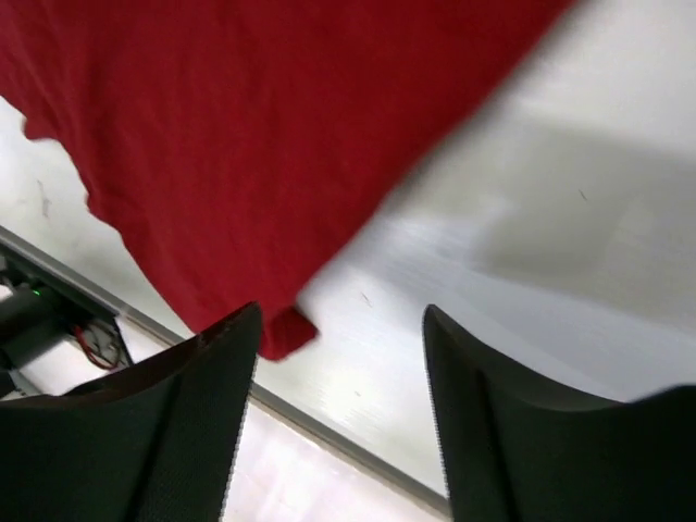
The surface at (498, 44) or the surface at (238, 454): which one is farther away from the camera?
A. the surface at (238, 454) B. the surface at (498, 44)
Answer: A
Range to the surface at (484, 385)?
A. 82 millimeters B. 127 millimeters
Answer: A
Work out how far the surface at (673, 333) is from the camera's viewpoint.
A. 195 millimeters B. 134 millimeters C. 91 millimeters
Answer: B
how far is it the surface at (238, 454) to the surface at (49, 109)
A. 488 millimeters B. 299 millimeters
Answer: B
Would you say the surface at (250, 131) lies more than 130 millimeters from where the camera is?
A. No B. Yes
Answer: B
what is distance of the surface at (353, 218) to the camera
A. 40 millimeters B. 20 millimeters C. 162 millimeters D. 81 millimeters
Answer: C
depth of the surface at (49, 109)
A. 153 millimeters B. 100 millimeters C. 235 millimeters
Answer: C
